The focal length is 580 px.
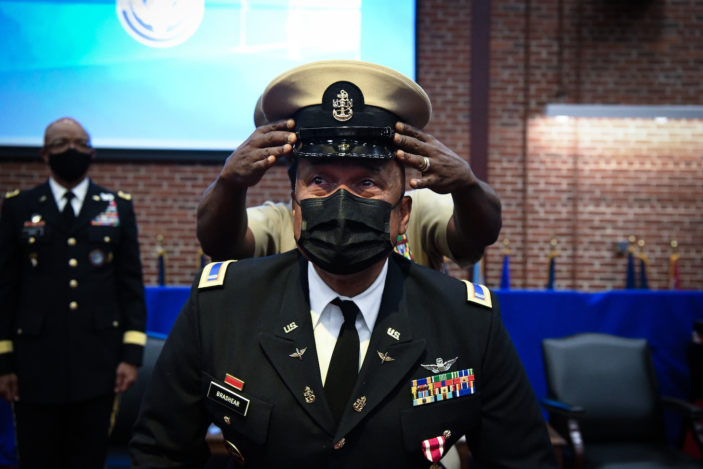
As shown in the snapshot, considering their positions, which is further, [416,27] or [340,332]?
[416,27]

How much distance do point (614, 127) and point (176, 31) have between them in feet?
15.7

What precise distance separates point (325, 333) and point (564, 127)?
19.5ft

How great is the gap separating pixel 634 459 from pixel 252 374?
8.52 ft

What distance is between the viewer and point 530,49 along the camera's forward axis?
21.0 ft

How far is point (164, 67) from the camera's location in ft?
18.1

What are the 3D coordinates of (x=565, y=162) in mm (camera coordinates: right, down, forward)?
(2405, -808, 6477)

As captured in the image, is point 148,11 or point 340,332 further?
point 148,11

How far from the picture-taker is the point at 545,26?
640cm

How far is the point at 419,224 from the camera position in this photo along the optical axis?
73.1 inches

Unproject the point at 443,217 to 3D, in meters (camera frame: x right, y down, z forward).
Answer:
(0.27, -0.05, 1.72)

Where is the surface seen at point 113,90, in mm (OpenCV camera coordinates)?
(-2283, -1376, 5516)

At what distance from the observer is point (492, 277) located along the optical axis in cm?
635

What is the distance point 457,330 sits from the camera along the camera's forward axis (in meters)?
1.30

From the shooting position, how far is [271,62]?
5.43 m

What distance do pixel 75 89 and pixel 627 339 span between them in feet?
17.1

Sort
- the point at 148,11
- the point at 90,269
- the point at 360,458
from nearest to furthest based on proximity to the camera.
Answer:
the point at 360,458 < the point at 90,269 < the point at 148,11

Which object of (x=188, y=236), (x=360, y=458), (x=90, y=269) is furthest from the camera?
(x=188, y=236)

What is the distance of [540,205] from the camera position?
6.46 meters

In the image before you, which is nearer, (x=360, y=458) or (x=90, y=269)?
(x=360, y=458)

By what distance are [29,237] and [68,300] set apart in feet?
1.14

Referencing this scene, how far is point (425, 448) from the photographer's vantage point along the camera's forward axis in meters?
1.19

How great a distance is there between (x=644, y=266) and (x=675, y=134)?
1.81 metres
